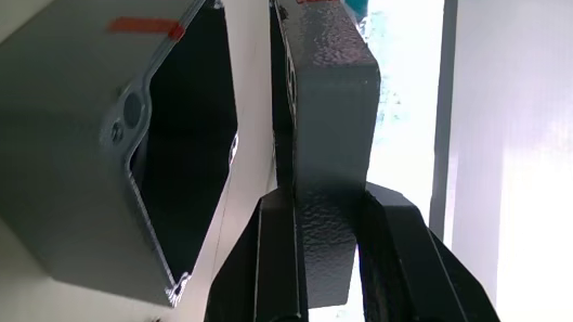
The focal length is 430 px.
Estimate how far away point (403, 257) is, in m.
0.068
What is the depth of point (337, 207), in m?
0.092
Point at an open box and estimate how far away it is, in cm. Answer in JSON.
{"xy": [70, 151], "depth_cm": 8.3}
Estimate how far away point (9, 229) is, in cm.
11.3
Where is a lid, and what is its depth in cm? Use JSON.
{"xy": [325, 75], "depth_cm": 7.6}
